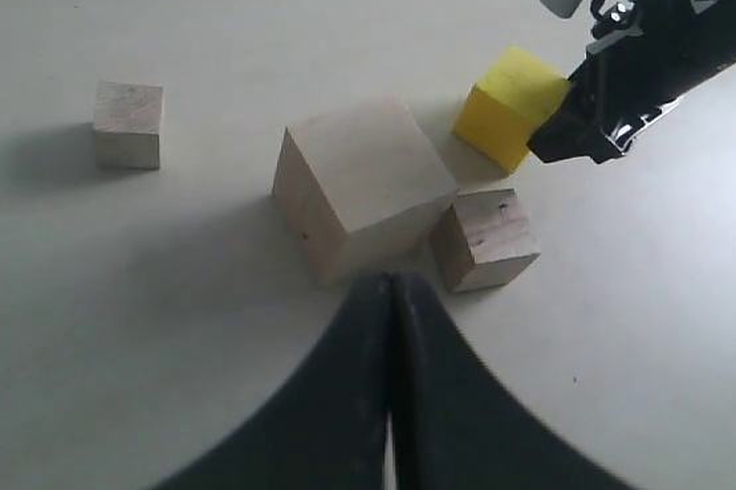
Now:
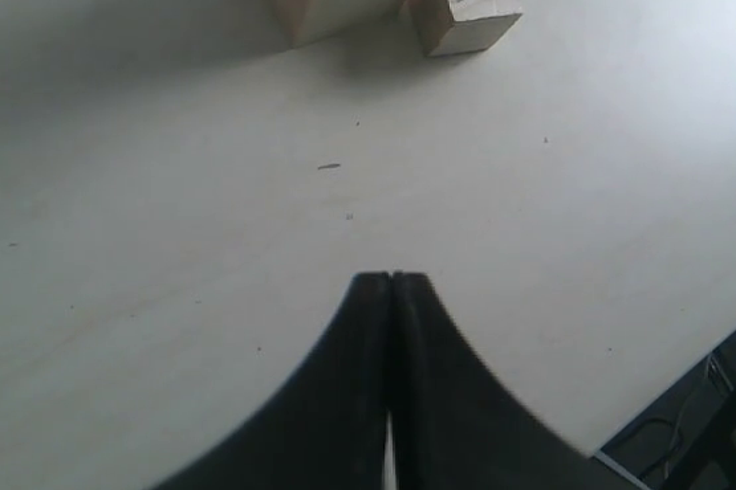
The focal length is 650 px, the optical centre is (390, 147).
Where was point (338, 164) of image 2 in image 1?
hidden
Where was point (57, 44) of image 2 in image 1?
[99, 297]
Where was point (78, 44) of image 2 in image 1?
[119, 296]
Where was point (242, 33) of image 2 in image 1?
[272, 277]
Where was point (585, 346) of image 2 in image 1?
out of view
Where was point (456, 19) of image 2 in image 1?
[477, 261]
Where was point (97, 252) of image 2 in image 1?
out of view
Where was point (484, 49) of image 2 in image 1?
[505, 284]
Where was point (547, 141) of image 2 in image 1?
[574, 379]
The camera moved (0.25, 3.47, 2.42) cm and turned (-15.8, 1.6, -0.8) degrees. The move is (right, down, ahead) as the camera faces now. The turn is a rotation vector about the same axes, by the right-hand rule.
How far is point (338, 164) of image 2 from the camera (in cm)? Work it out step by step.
Same point in image 1: hidden, so can't triangulate
Depth by eye ~ 38.3 cm
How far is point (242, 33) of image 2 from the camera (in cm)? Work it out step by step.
Same point in image 1: (272, 277)
Lens distortion: small
With the camera's turn undone = (272, 277) rotated by (15.8, -1.6, 0.8) degrees = (255, 94)
Disparity in y = 94 - 33 = 61 px
Pixels from centre = 94 - 147 = -53 px
Depth = (focal length * move down - pixels from centre * move ahead) / disparity = (650 * 3.47 - (-53) * 2.42) / 61 = (2255.5 - (-128.26)) / 61 = 2383.76 / 61 = 39.1 cm
